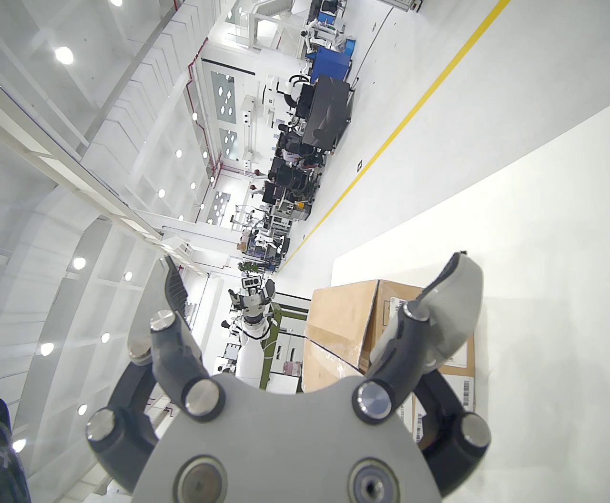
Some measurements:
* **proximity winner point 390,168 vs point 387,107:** point 390,168
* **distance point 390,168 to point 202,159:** 7.01 metres
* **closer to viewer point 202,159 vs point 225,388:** point 225,388
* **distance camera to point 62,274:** 4.16 metres
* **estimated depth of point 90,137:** 3.85 metres
